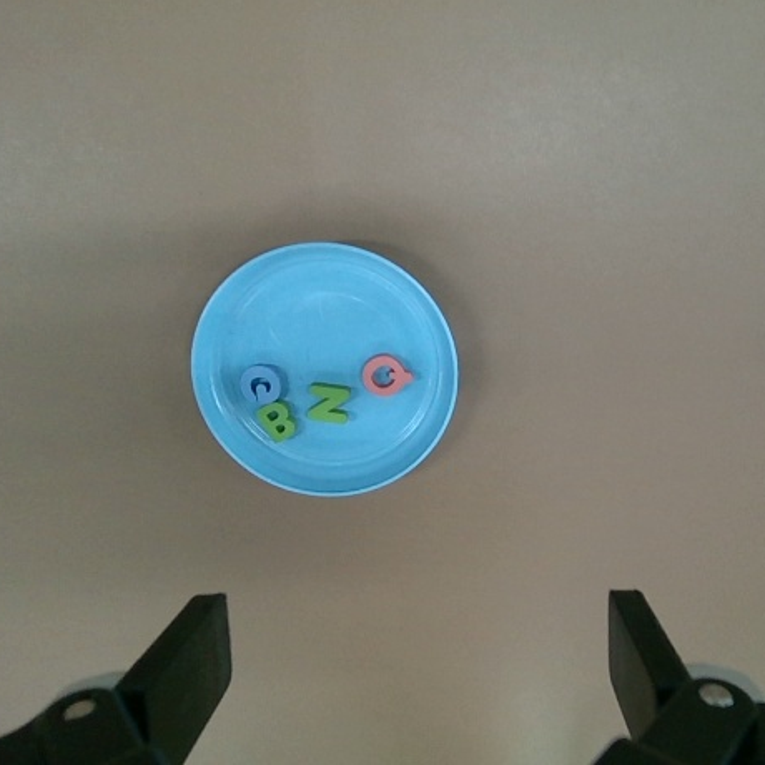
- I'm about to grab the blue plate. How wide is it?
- 7.8 inches.
